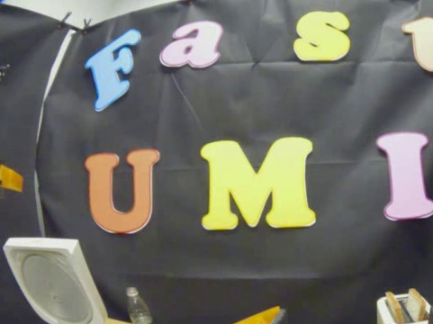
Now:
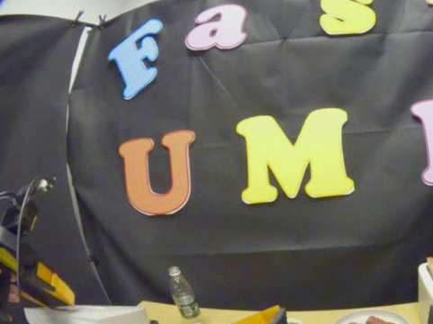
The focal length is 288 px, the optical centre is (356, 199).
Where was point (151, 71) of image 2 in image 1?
[124, 84]
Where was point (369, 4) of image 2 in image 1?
[345, 31]
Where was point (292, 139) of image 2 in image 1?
[255, 167]
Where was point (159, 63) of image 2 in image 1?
[133, 76]
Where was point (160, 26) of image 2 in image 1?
[138, 38]
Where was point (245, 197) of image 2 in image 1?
[205, 223]
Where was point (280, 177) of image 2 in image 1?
[241, 205]
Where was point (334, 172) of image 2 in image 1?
[296, 203]
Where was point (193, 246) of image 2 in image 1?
[153, 267]
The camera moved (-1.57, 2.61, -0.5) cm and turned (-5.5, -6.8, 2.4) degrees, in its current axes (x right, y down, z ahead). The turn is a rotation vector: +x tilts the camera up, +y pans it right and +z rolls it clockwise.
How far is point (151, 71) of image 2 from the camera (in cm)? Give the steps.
In image 1: (124, 84)
Lens distortion: too large to triangulate
Depth ≈ 73.5 cm
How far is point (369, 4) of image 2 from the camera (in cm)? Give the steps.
In image 1: (345, 31)
Lens distortion: too large to triangulate
Depth ≈ 84.1 cm
